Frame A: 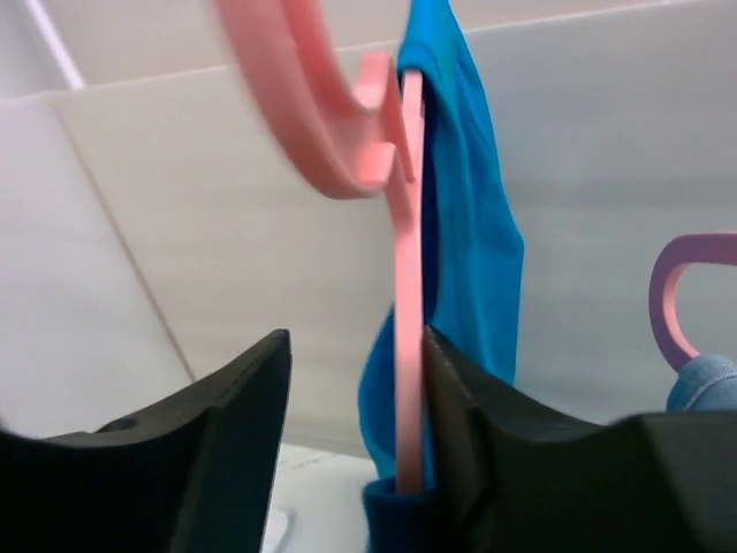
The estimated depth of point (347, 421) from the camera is 28 inches.
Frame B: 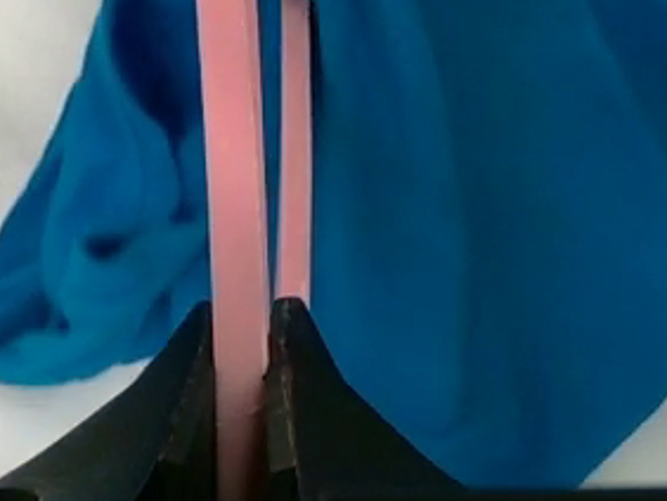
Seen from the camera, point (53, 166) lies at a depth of 14 inches.
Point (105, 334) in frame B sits 13 inches from the camera.
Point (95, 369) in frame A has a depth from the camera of 23 inches.
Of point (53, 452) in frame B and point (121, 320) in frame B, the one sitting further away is point (121, 320) in frame B.
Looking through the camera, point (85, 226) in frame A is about 22 inches away.
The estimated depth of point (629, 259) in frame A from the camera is 17 inches.
